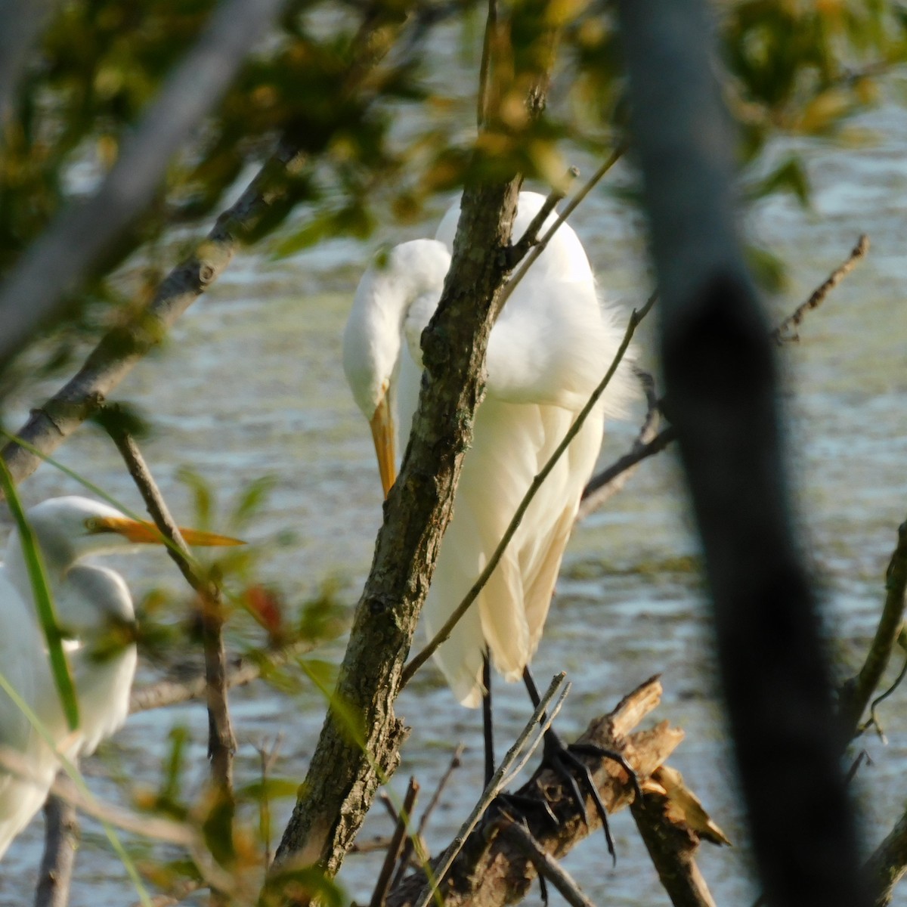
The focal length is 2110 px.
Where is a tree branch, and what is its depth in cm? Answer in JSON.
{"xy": [819, 294], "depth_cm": 164.1}
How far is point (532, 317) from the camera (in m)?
1.93
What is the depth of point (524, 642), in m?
2.10
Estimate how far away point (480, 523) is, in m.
2.15
